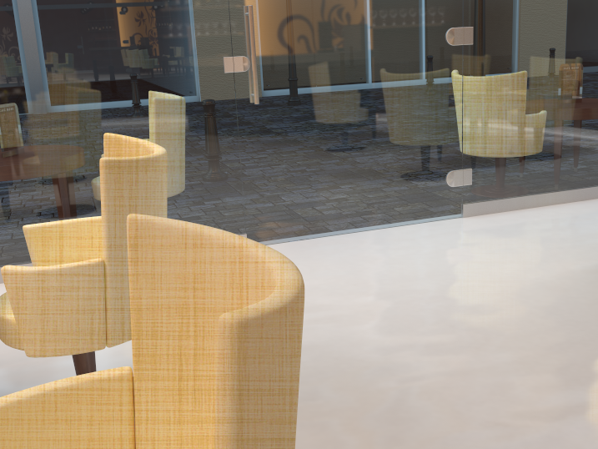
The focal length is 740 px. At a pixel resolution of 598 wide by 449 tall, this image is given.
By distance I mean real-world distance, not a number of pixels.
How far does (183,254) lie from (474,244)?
11.4 feet

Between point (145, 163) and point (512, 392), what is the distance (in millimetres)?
1620

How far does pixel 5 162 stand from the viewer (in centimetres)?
438

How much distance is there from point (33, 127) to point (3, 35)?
53 centimetres

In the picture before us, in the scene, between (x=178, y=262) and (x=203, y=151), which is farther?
(x=203, y=151)

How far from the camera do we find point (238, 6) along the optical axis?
4589 mm

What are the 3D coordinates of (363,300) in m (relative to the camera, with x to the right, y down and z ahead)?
(0.34, 0.40, 3.88)

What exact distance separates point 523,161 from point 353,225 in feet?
4.68

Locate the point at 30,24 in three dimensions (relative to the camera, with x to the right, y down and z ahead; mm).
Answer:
(-1520, -1131, 4258)

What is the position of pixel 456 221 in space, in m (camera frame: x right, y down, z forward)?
(1.15, -0.02, 5.34)

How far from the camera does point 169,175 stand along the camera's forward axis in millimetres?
4693

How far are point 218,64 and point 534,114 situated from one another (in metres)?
2.39

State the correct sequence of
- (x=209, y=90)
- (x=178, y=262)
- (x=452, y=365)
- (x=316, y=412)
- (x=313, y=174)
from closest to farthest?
(x=178, y=262)
(x=316, y=412)
(x=452, y=365)
(x=209, y=90)
(x=313, y=174)

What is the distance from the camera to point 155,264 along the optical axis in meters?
1.59

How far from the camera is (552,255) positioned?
4440mm

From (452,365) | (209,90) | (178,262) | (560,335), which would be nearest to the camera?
(178,262)

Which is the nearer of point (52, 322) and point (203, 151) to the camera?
point (52, 322)

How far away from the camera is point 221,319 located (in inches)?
39.4

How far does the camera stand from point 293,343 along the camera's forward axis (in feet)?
3.72

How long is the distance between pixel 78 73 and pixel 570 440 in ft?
11.0

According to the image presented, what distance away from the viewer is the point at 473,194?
5423 millimetres

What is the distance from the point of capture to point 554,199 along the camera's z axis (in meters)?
5.65

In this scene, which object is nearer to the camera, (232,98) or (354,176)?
(232,98)
